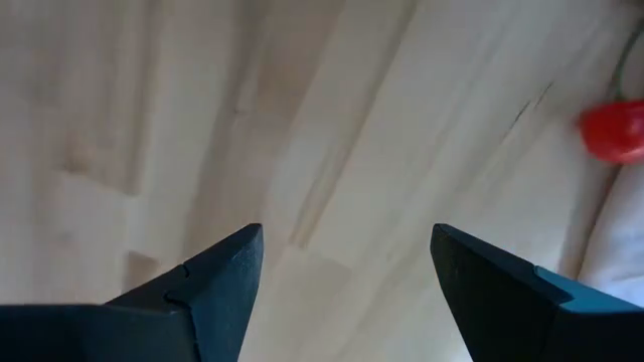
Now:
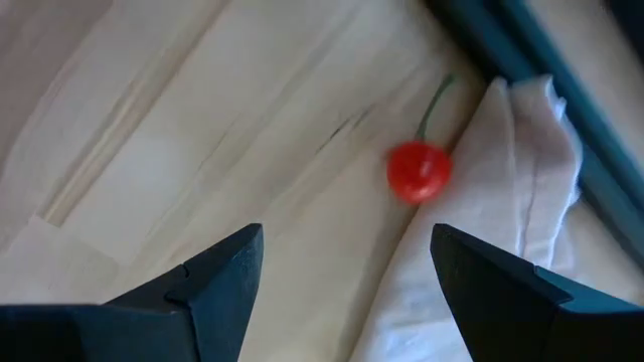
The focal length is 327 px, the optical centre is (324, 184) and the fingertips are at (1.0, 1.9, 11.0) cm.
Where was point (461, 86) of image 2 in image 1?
out of view
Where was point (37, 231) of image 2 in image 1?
[291, 256]
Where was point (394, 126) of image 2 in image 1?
[582, 91]
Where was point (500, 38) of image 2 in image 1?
out of view
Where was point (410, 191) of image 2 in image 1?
[617, 152]
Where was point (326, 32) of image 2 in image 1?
[500, 22]
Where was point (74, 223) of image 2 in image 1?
[314, 244]
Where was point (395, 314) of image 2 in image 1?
[614, 268]
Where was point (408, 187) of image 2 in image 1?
[614, 148]
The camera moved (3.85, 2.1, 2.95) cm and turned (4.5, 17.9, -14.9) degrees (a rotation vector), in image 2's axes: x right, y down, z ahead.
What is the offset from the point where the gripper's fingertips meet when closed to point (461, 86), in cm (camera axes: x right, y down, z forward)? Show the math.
Same point in image 1: out of view, so can't triangulate
Depth by eye ≈ 14.0 cm
Right of the camera = (x − centre x) × depth ÷ focal length = (461 − 324) × 14.0 ÷ 327 = 5.9 cm
Down from the camera = (y − centre y) × depth ÷ focal length = (86 − 184) × 14.0 ÷ 327 = -4.2 cm
From the fingertips = (right, down, depth) − fingertips = (5.9, -4.2, 14.0) − (1.0, 1.9, 11.0) = (4.9, -6.1, 3.0) cm
Between the fingers? no
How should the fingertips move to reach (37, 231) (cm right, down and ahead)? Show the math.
Same point in image 1: (291, 256)
Lens distortion: small
With the camera's turn undone = (291, 256) rotated by (-4.5, -17.9, 14.9) degrees = (156, 265)
Parallax in x = 156 − 37 = 119 px
Pixels from centre = 156 − 324 = -168 px
Depth = (focal length × move right − pixels from centre × move ahead) ÷ parallax = (327 × 3.85 − (-168) × 2.95) ÷ 119 = (1258.95 − (-495.6)) ÷ 119 = 1754.55 ÷ 119 = 14.7 cm
Right of the camera ≈ -13.1 cm
Down from the camera ≈ 2.2 cm
From the fingertips = (right, down, depth) − fingertips = (-13.1, 2.2, 14.7) − (1.0, 1.9, 11.0) = (-14.1, 0.3, 3.7) cm
Between the fingers? no
